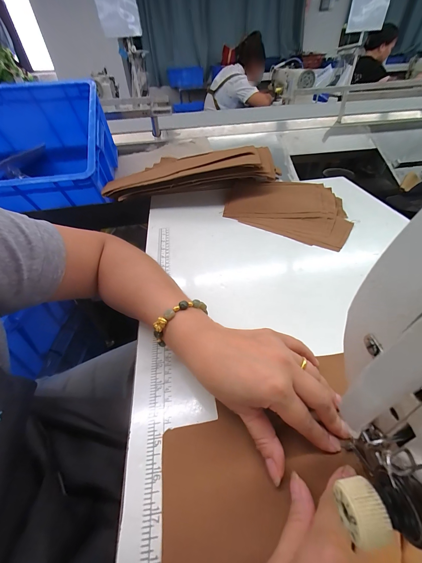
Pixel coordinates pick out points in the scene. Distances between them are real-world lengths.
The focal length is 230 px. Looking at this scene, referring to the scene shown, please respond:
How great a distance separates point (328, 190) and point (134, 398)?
554 millimetres

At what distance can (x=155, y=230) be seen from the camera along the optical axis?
0.48 metres

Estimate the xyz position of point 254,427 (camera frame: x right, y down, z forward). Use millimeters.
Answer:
(39, 129, 205)

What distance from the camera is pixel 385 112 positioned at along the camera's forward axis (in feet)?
3.17

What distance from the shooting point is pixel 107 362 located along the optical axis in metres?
0.43

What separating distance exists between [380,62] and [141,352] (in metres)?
2.90

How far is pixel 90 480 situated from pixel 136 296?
288 mm

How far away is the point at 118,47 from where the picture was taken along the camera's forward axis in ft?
4.43

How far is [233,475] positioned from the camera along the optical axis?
0.644 ft

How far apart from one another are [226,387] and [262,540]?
4.05 inches

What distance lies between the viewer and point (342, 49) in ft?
4.76

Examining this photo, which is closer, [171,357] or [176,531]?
[176,531]

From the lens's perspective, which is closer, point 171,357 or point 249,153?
point 171,357

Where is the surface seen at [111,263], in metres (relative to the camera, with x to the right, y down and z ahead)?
(-0.127, -0.023, 0.296)

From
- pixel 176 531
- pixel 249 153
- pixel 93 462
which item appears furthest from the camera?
pixel 249 153

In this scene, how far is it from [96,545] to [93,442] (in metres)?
0.12

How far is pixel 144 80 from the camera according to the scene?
1.41 m

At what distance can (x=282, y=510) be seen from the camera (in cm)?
17.9

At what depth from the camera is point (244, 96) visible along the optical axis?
5.081 ft

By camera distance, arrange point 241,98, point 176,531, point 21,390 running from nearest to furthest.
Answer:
point 176,531 < point 21,390 < point 241,98

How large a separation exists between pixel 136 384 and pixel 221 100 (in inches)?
77.02

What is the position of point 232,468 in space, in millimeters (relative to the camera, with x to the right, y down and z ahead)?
(18, 161, 200)

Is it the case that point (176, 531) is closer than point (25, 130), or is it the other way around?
point (176, 531)
